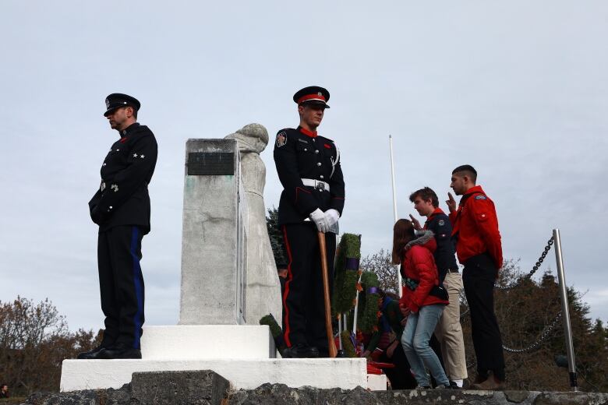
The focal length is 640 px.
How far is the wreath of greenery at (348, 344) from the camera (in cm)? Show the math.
Edges: (346, 330), (350, 357)
True span ~ 33.7 cm
Span in pixels = sqrt((350 - 346)**2 + (357 - 330)**2) = 27 px
Depth = focal length * true span / span in pixels = 640 * 33.7 / 27 = 798.8 cm
